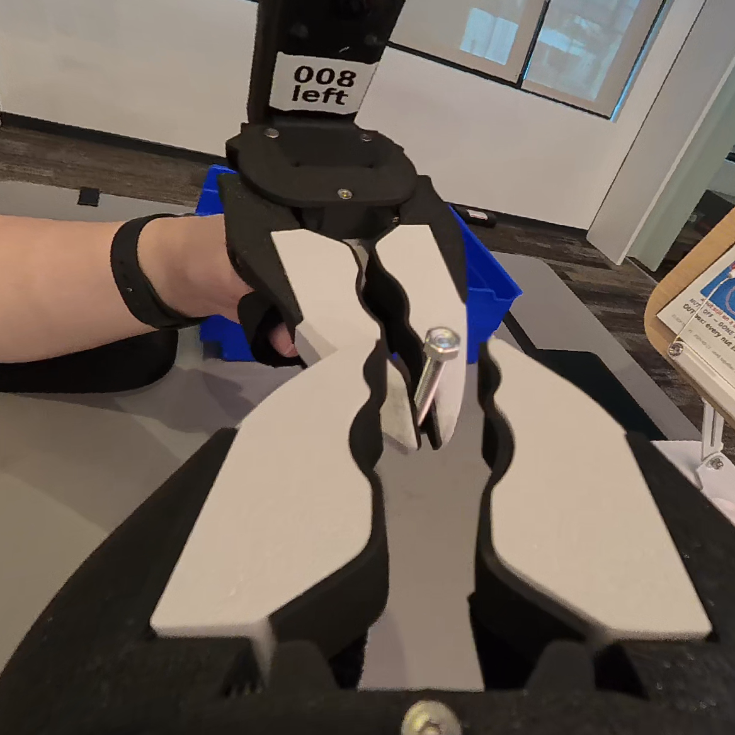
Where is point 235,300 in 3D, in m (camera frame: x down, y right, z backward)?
(-0.033, -0.063, -0.267)

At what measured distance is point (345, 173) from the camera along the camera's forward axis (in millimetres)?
209

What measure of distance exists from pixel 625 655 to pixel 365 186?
0.188 meters

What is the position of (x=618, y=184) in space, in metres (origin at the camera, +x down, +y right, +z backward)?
(-1.249, 1.734, -3.279)

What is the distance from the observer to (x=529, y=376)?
0.105m

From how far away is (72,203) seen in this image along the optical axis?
2.098ft

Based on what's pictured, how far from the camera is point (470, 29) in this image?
2705 millimetres

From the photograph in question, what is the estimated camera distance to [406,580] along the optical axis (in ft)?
1.115

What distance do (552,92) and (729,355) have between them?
319.9 cm

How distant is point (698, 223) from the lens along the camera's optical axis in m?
3.437

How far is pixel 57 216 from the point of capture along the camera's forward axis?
607 mm

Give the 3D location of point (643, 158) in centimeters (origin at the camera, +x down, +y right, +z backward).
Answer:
(-135.6, 180.3, -309.4)

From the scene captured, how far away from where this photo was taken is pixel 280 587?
0.221 ft

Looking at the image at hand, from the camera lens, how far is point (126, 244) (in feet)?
0.995
